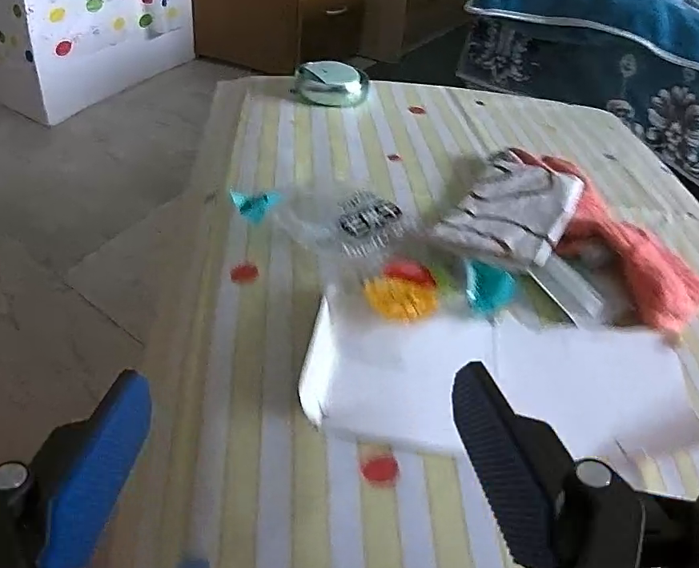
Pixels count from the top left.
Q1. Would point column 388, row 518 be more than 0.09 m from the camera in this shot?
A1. yes

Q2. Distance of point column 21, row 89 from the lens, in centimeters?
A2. 110.3 cm

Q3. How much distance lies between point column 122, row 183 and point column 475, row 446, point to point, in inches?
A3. 41.8 in

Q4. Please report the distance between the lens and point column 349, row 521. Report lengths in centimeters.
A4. 16.9 cm

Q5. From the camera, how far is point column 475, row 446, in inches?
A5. 4.0 in

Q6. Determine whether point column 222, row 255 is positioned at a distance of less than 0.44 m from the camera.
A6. yes

